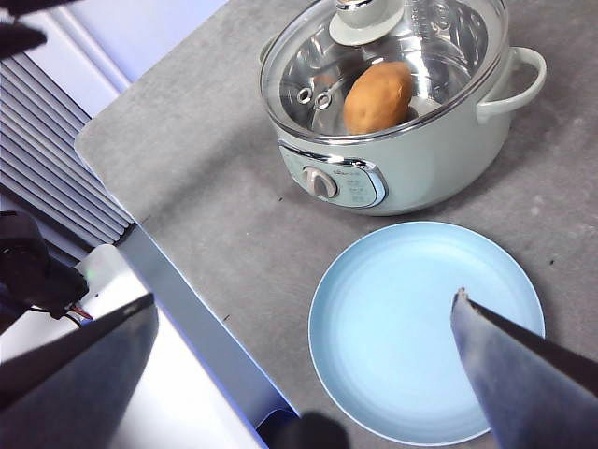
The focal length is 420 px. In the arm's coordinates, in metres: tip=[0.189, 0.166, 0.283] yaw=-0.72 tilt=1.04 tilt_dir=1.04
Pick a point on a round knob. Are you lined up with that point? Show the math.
Round knob: pixel (320, 184)
Spot straight below the gripper: (401, 447)
Gap right in the picture ≈ -0.040 m
Gap up in the picture ≈ 0.215 m
Picture right, in the arm's axes = (cos(yaw), sin(yaw)) = (cos(-0.72), sin(-0.72)) = (0.752, -0.659)
Picture up, in the arm's axes = (-sin(yaw), cos(yaw)) = (0.659, 0.752)
Move = gap right × picture right + gap up × picture up = -0.040 × (0.752, -0.659) + 0.215 × (0.659, 0.752) = (0.112, 0.188) m
Goal = tip + move = (0.189, 0.166) + (0.112, 0.188) = (0.301, 0.354) m
Distance to move = √(0.112² + 0.188²) = 0.219 m
Lined up (within 0.02 m)? 0.219 ≥ 0.02, so no
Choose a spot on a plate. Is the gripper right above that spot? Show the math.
Plate: pixel (383, 346)
Spot straight below the gripper: (401, 447)
Gap right in the picture ≈ -0.005 m
Gap up in the picture ≈ 0.082 m
Picture right, in the arm's axes = (cos(yaw), sin(yaw)) = (cos(-0.72), sin(-0.72)) = (0.752, -0.659)
Picture up, in the arm's axes = (-sin(yaw), cos(yaw)) = (0.659, 0.752)
Move = gap right × picture right + gap up × picture up = -0.005 × (0.752, -0.659) + 0.082 × (0.659, 0.752) = (0.050, 0.065) m
Goal = tip + move = (0.189, 0.166) + (0.050, 0.065) = (0.239, 0.231) m
Distance to move = √(0.050² + 0.065²) = 0.082 m
Lined up (within 0.02 m)? 0.082 ≥ 0.02, so no
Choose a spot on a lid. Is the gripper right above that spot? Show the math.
Lid: pixel (449, 41)
Spot straight below the gripper: (401, 447)
Gap right in the picture ≈ 0.109 m
Gap up in the picture ≈ 0.371 m
Picture right, in the arm's axes = (cos(yaw), sin(yaw)) = (cos(-0.72), sin(-0.72)) = (0.752, -0.659)
Picture up, in the arm's axes = (-sin(yaw), cos(yaw)) = (0.659, 0.752)
Move = gap right × picture right + gap up × picture up = 0.109 × (0.752, -0.659) + 0.371 × (0.659, 0.752) = (0.326, 0.207) m
Goal = tip + move = (0.189, 0.166) + (0.326, 0.207) = (0.515, 0.373) m
Distance to move = √(0.326² + 0.207²) = 0.386 m
Lined up (within 0.02 m)? 0.386 ≥ 0.02, so no
